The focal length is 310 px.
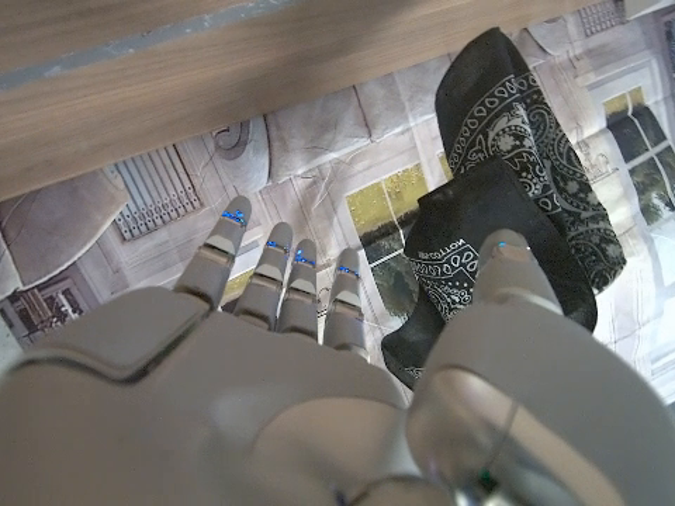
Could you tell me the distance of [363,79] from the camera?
1.749 ft

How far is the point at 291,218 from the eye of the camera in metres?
0.550

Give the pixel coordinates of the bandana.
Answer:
(521,211)

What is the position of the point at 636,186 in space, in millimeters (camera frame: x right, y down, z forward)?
(578, -118, 660)

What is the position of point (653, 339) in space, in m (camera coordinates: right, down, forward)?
(0.667, 0.172, 0.712)

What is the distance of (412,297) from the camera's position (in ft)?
1.951

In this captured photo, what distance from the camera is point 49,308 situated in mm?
442

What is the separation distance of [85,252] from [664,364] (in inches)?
46.13

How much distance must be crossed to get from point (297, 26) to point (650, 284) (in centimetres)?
79.3

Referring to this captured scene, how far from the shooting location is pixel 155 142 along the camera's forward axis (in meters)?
0.423

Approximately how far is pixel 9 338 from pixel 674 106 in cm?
137.5

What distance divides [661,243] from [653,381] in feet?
0.993

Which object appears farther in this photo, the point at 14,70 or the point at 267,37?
the point at 267,37

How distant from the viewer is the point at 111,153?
40.2 centimetres

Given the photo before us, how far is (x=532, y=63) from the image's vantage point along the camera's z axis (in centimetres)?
62.7

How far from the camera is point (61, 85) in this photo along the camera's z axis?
23.6 cm

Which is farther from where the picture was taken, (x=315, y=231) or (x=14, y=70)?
(x=315, y=231)

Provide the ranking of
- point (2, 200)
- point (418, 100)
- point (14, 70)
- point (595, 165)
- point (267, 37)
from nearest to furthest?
point (14, 70), point (267, 37), point (2, 200), point (418, 100), point (595, 165)
